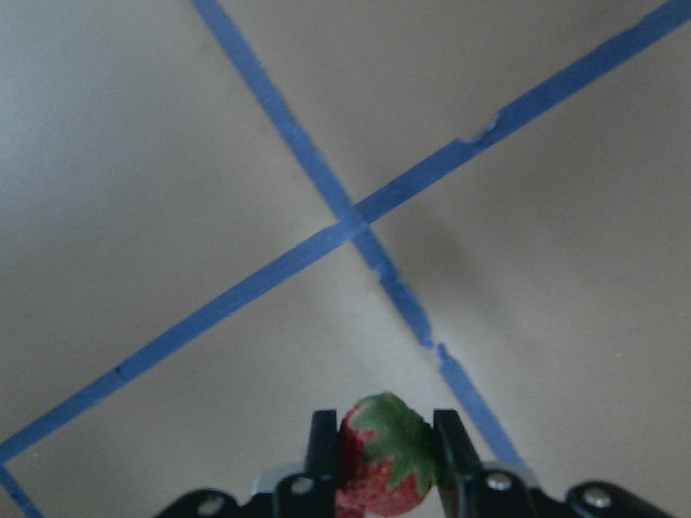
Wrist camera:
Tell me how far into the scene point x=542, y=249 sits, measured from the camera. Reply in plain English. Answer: 19.9 cm or so.
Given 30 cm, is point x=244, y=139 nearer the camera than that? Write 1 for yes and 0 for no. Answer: 1
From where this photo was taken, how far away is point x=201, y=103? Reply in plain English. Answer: It's 20.7 cm away.
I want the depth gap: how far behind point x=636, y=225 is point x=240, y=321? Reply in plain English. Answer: Point x=240, y=321 is farther by 3.3 cm.
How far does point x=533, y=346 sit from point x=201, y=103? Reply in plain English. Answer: Looks like 17.1 cm.
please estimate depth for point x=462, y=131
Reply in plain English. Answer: Close to 19.4 cm.
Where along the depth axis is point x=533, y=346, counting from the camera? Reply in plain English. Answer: That's 20.7 cm.
